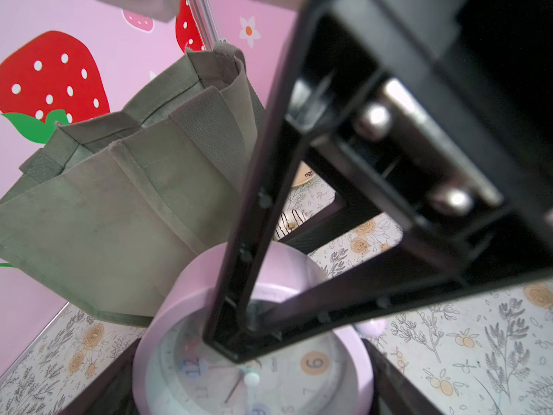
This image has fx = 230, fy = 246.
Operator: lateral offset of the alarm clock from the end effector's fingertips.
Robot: 2.3 cm to the right.
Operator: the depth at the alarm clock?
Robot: 9.1 cm.
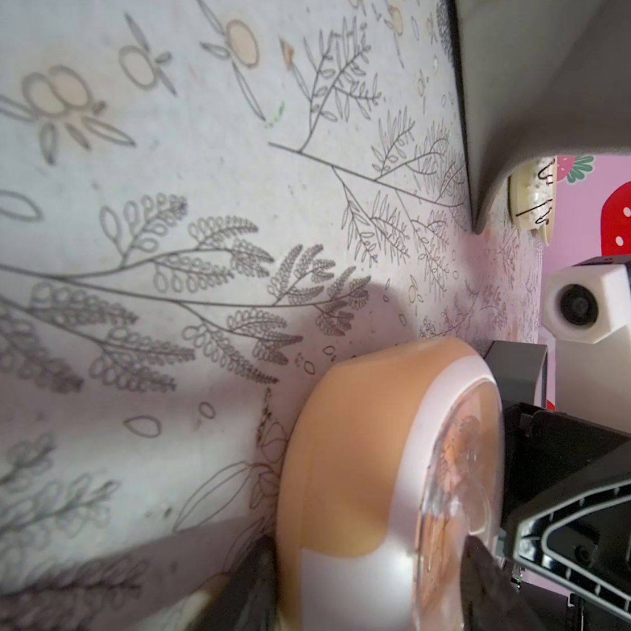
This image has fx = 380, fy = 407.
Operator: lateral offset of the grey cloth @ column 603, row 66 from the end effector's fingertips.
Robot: 11.2 cm to the right.
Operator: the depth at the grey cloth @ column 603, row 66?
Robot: 18.5 cm.
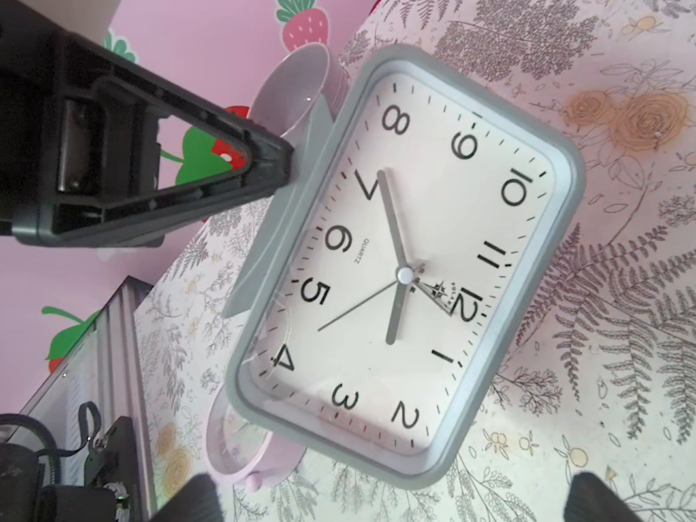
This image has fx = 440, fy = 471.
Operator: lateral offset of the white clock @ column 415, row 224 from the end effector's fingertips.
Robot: 0.7 cm to the right.
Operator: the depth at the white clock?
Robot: 16.4 cm.
